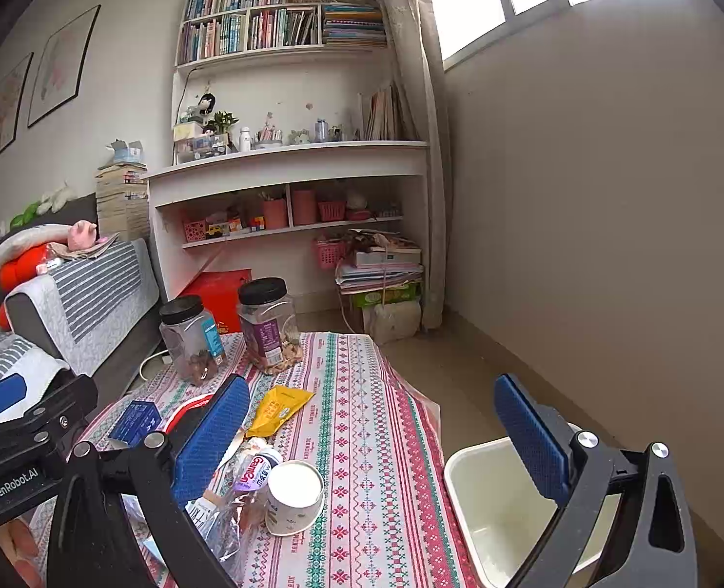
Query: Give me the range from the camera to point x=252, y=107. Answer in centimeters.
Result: 113.9
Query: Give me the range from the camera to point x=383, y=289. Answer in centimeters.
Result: 110.4
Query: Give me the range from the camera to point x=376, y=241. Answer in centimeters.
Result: 110.1
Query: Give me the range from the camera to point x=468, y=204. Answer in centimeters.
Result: 99.4
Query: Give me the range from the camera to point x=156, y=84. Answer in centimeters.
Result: 91.4
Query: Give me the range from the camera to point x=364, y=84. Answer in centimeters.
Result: 120.6
